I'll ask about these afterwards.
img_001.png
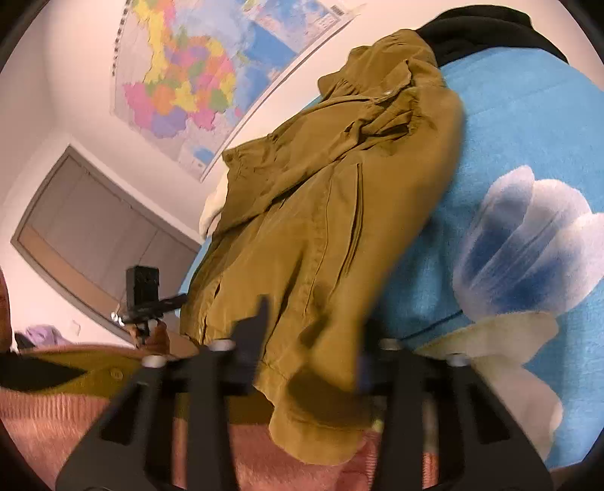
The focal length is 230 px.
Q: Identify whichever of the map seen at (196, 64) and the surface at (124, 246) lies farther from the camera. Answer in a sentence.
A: Of the map seen at (196, 64) and the surface at (124, 246), the camera is farther from the surface at (124, 246).
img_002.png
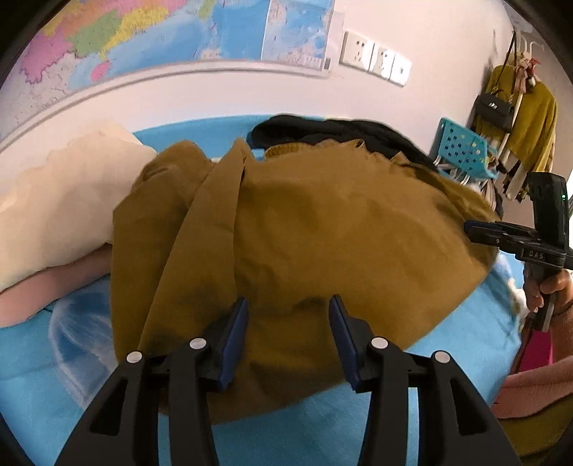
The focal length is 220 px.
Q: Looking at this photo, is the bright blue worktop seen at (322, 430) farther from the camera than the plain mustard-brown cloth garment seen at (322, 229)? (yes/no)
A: No
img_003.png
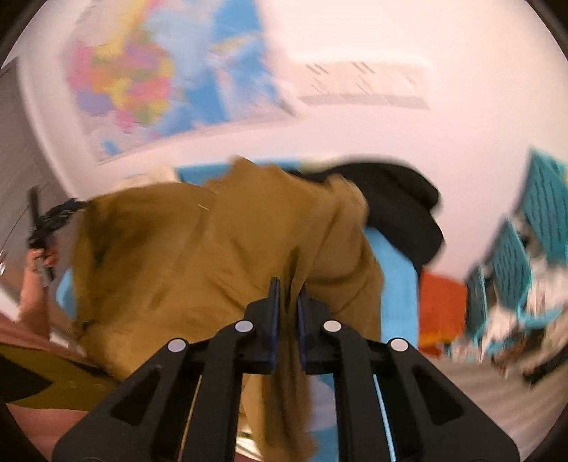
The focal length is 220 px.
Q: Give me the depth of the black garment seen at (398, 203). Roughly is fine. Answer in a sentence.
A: The distance between the lens and the black garment seen at (398, 203) is 33 cm.
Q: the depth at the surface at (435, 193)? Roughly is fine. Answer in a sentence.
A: The surface at (435, 193) lies at roughly 35 cm from the camera.
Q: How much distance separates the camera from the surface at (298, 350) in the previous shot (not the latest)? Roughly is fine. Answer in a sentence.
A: The surface at (298, 350) in the previous shot (not the latest) lies at roughly 11 cm from the camera.
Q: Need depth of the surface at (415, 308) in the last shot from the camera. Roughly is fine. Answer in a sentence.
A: The surface at (415, 308) in the last shot lies at roughly 22 cm from the camera.
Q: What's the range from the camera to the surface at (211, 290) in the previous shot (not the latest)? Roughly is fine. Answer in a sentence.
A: The depth of the surface at (211, 290) in the previous shot (not the latest) is 11 cm.
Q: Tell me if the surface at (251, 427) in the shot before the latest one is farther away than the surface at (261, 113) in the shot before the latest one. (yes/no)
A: No
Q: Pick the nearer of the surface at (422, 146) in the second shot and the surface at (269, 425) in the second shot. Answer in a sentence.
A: Between the surface at (422, 146) in the second shot and the surface at (269, 425) in the second shot, the lens is nearest to the surface at (269, 425) in the second shot.
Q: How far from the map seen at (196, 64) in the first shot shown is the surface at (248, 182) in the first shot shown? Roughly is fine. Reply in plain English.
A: Straight-line distance, the surface at (248, 182) in the first shot shown to the map seen at (196, 64) in the first shot shown: 42 cm.
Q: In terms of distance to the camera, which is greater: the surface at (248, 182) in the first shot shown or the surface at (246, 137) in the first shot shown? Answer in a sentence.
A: Of the surface at (248, 182) in the first shot shown and the surface at (246, 137) in the first shot shown, the one sitting further away is the surface at (246, 137) in the first shot shown.
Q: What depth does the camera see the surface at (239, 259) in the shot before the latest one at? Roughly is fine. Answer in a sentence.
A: The surface at (239, 259) in the shot before the latest one is at a depth of 14 cm.
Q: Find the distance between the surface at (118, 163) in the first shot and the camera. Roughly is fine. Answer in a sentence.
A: The distance from the camera to the surface at (118, 163) in the first shot is 106 cm.
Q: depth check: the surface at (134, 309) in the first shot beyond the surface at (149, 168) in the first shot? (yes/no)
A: No
